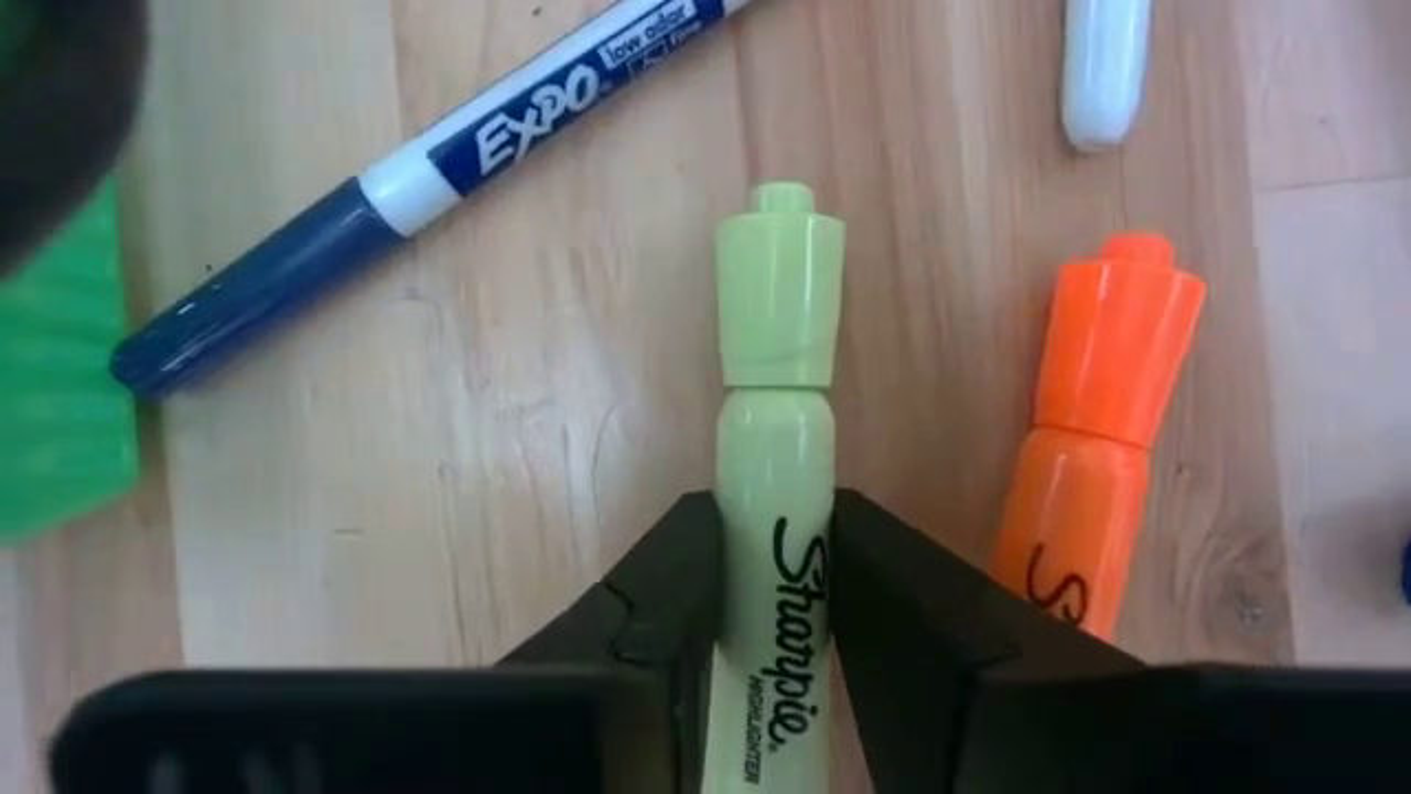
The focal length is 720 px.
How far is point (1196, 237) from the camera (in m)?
0.107
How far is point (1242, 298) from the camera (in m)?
0.107
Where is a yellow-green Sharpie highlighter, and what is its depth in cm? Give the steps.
Location: (781, 241)
Opposite edges: (718, 487), (832, 490)
Size in pixels = sqrt((832 - 718)^2 + (490 - 487)^2) = 114 px
Real size: about 1.5 cm
Distance from the camera = focal length * real size / size in pixels = 720 * 1.5 / 114 = 9.5 cm
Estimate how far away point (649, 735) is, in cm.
4.6
